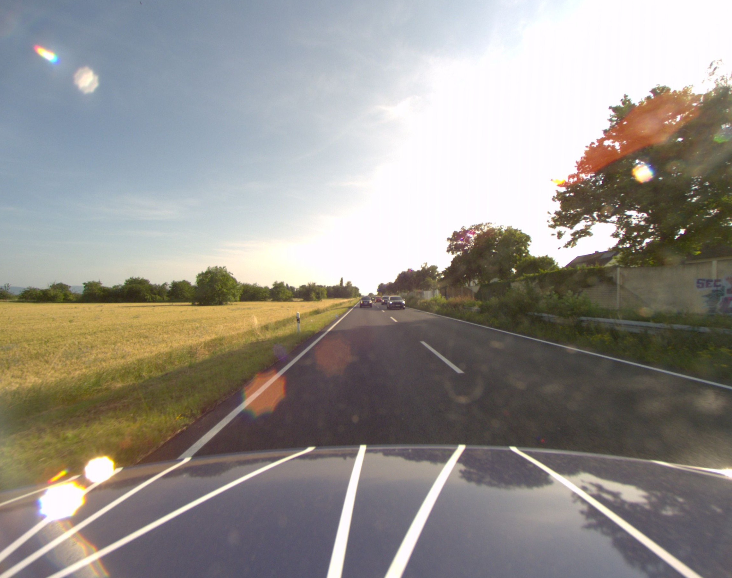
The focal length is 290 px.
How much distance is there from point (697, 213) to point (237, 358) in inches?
1073

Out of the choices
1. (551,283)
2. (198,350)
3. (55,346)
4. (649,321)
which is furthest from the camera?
(551,283)

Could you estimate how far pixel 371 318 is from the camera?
21.5m

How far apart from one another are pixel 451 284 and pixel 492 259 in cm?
2874

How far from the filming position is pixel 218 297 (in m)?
68.7

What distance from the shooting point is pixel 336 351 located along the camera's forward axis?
29.6 ft

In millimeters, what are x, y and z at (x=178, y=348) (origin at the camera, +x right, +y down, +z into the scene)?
(-7657, 2418, 11737)

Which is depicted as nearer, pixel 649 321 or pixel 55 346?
pixel 649 321

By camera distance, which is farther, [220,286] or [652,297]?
[220,286]

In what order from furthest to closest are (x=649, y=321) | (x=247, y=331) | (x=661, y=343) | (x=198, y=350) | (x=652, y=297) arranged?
(x=652, y=297) > (x=247, y=331) > (x=198, y=350) > (x=649, y=321) > (x=661, y=343)

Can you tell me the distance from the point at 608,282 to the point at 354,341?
23.3m

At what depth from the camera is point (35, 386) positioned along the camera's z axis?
22.0 ft

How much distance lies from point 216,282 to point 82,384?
228ft

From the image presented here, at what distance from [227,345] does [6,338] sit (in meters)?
11.1

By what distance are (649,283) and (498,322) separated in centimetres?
1462

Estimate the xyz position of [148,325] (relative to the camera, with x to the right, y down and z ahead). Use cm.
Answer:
(-1546, 262, 2046)

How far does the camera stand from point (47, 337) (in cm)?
1470

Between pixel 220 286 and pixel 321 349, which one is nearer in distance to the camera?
pixel 321 349

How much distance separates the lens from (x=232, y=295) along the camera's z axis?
70.3 meters

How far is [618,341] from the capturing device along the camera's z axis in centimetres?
792

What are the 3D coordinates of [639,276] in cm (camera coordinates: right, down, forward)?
(1924, -82, 2079)

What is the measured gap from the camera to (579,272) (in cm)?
2638

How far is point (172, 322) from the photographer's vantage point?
22895 mm
